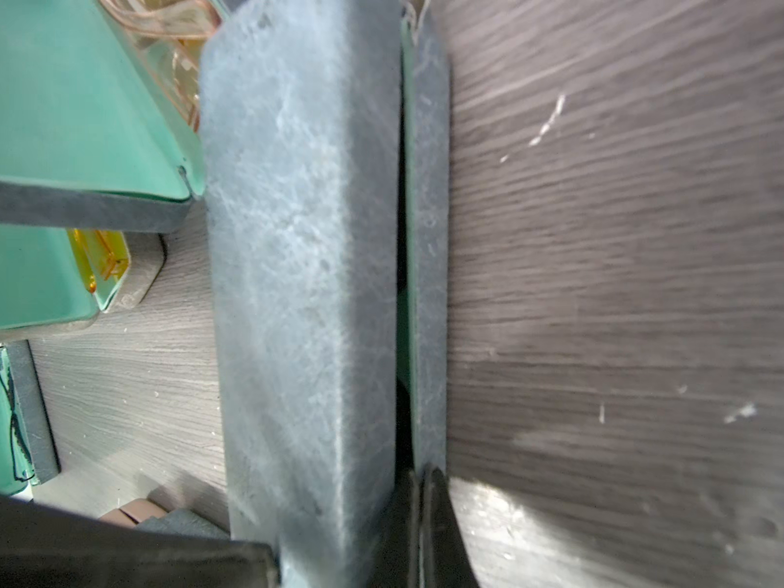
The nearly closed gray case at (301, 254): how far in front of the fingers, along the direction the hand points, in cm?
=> About 0.8 cm
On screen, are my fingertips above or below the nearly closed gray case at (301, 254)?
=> Below
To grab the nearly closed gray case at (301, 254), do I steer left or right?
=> Left
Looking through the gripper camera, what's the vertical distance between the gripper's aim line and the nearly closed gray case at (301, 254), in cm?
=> Up by 6.2 cm
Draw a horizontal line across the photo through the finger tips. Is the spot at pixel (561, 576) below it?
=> Yes
